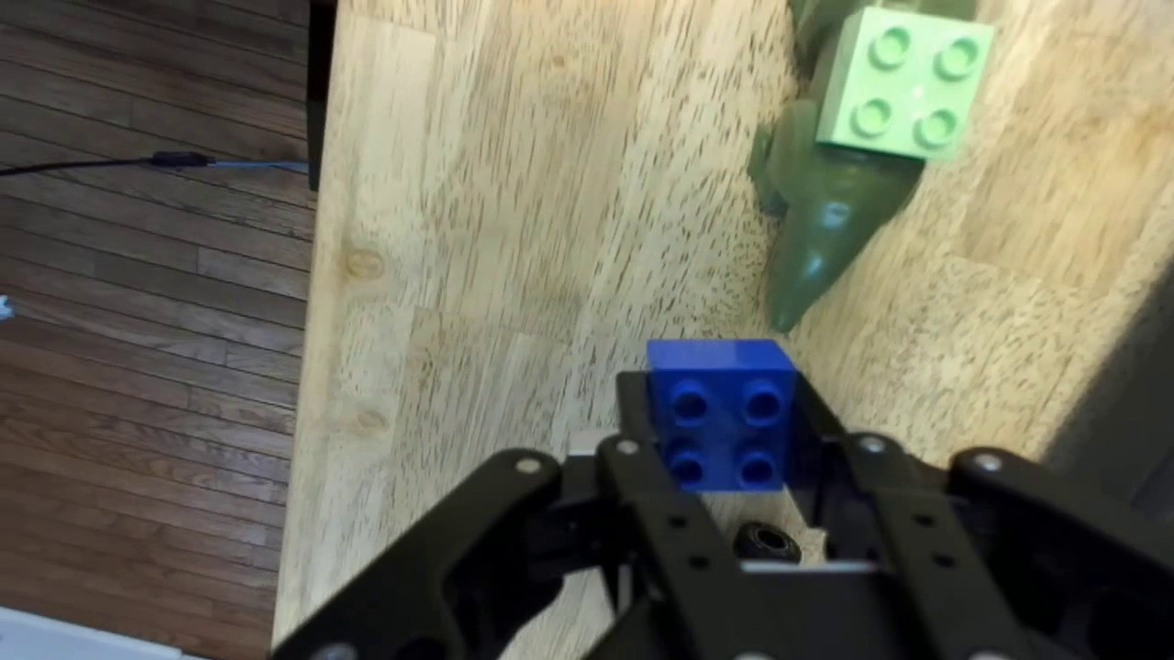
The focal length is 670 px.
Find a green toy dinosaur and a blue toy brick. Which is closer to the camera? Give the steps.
Green toy dinosaur: at (830, 230), depth: about 20.8 cm
Blue toy brick: at (720, 431), depth: about 15.6 cm
Comparison: 15.6 < 20.8
Closer to the camera: blue toy brick
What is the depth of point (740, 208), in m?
0.25
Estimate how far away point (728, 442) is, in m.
0.16
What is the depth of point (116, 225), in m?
1.21
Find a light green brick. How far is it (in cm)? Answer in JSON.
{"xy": [907, 83], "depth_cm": 16.6}
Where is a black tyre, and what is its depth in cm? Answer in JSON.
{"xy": [767, 541], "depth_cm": 29.2}
